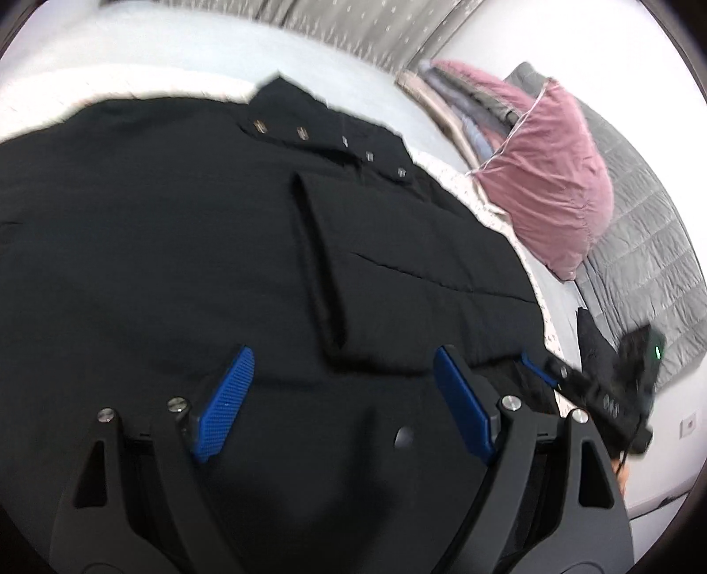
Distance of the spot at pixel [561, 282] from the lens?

I'd estimate 21 inches.

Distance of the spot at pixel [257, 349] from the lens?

I'd estimate 5 inches.

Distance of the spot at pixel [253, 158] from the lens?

I'd estimate 8 inches.

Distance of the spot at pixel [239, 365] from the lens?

I'd estimate 4 inches.

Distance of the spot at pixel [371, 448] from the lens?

I'd estimate 5 inches.

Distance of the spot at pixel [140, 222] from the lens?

I'd estimate 5 inches.

